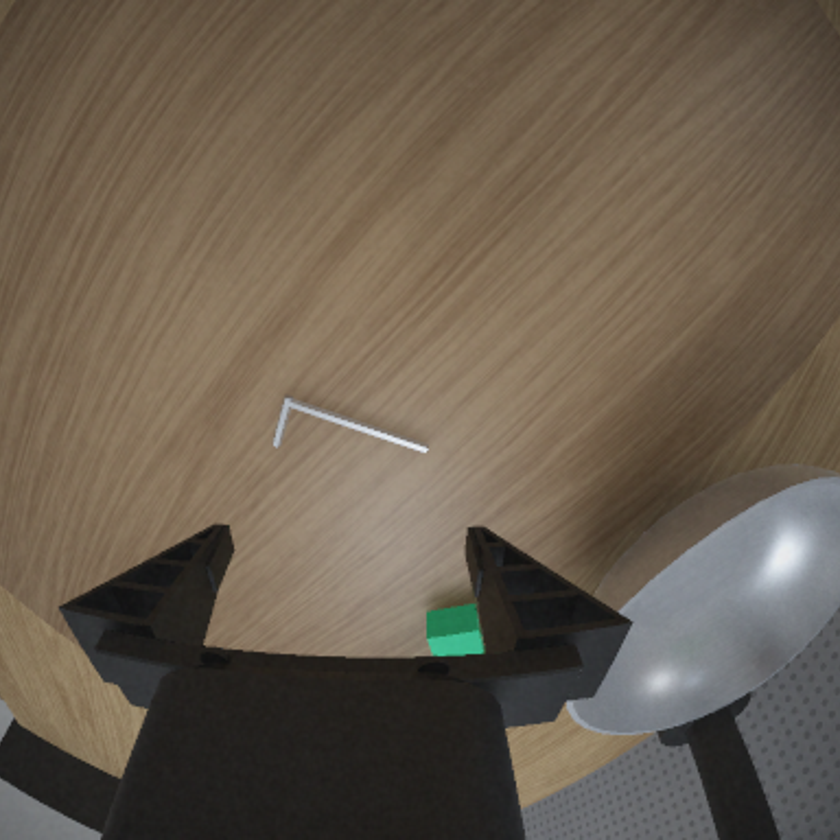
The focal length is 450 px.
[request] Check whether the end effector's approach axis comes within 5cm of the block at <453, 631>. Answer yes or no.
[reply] No.
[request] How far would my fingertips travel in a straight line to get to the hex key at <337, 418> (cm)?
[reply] 6.3cm.
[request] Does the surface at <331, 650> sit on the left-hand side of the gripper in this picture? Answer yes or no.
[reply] Yes.
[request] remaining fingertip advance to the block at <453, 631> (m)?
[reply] 0.052m.
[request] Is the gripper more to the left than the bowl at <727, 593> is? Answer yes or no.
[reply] Yes.
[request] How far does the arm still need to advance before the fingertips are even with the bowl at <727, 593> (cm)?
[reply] 5.4cm.
